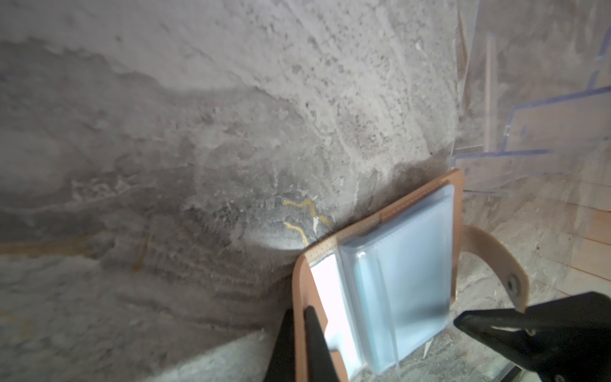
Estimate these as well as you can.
depth order point [505, 146] vs point [436, 130] - farther: point [505, 146]
point [113, 229] camera range: 6 cm
true distance point [436, 130] to point [288, 130]: 9 cm
distance camera to point [521, 300]: 12 cm
3D dist point [505, 146] to point [521, 300]: 10 cm
camera-to-point [288, 130] distance: 8 cm
point [381, 182] z distance from camera: 11 cm
